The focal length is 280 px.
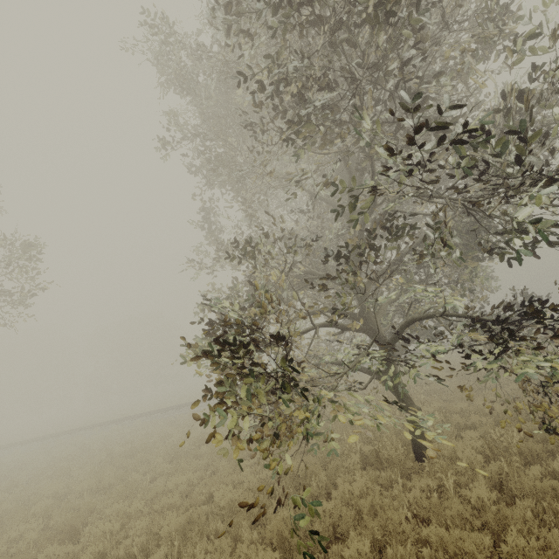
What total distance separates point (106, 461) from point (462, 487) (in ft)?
45.4

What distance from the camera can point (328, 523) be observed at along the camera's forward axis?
545 centimetres

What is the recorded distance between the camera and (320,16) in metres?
3.68

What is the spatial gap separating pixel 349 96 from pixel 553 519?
8.03 metres

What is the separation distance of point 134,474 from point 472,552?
10.7m

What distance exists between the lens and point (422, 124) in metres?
2.51

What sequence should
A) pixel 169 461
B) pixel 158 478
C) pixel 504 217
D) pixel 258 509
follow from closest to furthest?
pixel 504 217 < pixel 258 509 < pixel 158 478 < pixel 169 461

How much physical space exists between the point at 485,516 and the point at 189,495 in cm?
751

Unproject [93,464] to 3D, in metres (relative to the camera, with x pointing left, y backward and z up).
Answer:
(8.82, -13.29, -8.78)

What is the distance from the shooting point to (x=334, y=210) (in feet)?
14.2

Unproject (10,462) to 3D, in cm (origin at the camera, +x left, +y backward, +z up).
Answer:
(1751, -1822, -1193)

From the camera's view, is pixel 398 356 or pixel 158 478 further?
pixel 158 478

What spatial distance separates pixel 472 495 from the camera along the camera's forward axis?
5078mm

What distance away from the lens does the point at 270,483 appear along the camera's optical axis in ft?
26.3

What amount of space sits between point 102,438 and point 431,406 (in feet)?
70.1

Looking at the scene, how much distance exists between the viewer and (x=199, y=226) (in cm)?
1270

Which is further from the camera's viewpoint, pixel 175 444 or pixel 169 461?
pixel 175 444

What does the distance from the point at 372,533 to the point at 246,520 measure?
2.60m

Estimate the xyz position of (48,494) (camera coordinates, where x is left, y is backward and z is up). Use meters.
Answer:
(8.60, -10.41, -8.02)

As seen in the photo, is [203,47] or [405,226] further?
[203,47]

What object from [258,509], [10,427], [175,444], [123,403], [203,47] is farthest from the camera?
[10,427]

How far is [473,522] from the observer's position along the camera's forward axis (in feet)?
15.7
